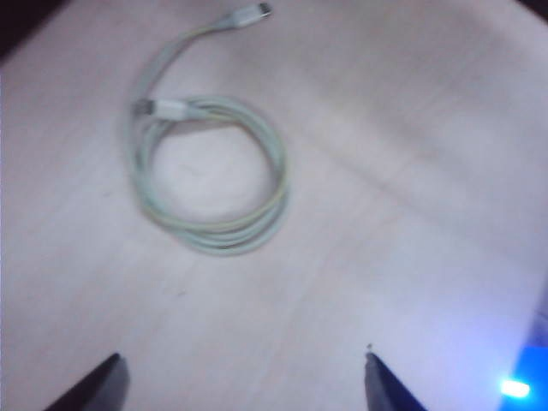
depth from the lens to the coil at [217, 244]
0.196 m

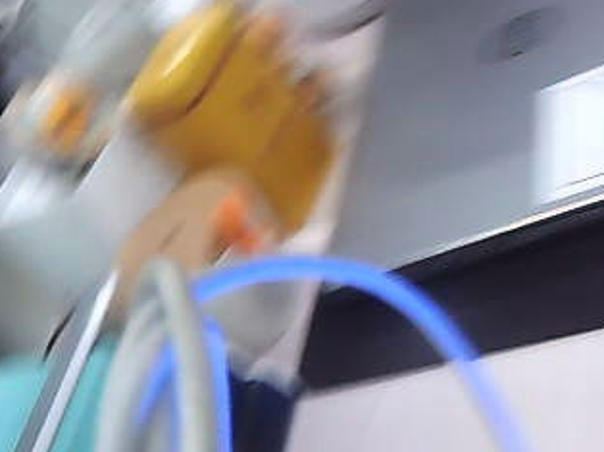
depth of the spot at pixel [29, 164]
0.547 m

